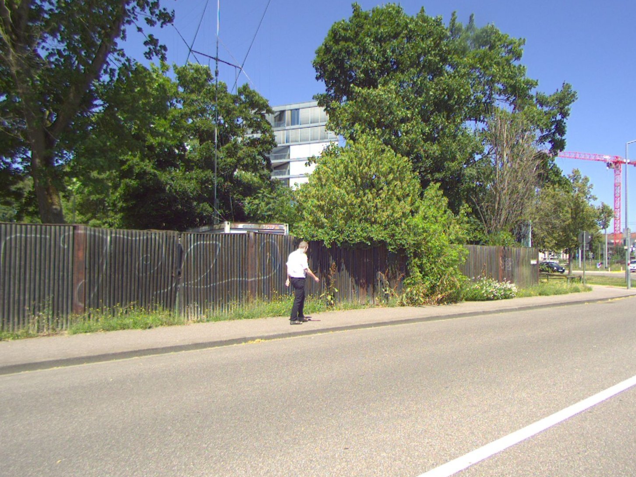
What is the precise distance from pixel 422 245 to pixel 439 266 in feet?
3.89

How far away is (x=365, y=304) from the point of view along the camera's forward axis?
42.2 ft

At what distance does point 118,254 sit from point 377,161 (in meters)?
11.1

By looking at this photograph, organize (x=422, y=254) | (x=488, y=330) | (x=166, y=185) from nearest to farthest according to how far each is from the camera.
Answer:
(x=488, y=330), (x=422, y=254), (x=166, y=185)

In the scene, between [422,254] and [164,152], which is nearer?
[422,254]

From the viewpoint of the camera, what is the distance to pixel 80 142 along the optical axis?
1482 cm

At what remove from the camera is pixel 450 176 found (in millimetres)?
23070

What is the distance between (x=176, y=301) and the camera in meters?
9.75

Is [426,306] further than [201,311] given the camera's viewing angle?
Yes

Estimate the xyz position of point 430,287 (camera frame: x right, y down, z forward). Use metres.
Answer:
(3.81, 1.60, 14.77)

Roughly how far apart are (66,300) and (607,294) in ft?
67.0

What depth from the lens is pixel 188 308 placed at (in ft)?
32.5

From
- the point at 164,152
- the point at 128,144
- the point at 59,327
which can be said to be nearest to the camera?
the point at 59,327

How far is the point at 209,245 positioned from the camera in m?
10.3

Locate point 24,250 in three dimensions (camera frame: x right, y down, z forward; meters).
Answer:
(-5.54, 0.22, 7.97)

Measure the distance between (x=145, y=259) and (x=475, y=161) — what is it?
17136mm

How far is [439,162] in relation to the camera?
2108cm

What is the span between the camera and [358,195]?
16122mm

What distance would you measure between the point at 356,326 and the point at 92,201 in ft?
139

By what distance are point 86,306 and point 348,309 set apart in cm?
626

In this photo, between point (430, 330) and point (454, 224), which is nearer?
point (430, 330)

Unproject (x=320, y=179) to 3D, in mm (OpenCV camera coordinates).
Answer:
(92, -2315, 17747)

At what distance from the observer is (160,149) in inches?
1194
